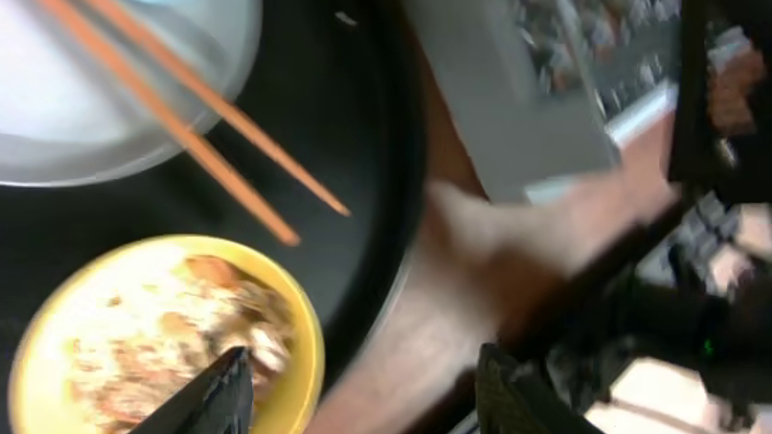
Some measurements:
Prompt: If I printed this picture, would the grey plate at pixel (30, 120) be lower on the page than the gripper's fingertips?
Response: no

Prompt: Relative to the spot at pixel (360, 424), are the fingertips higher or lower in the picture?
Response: higher

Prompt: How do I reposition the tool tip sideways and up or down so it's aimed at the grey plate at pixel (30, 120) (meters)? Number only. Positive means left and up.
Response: [+0.153, +0.017]

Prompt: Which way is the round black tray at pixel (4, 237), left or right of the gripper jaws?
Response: left

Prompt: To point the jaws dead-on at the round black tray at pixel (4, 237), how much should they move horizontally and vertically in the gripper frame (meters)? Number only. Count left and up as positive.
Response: [+0.164, -0.030]

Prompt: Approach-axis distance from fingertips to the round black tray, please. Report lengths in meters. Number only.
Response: 0.107

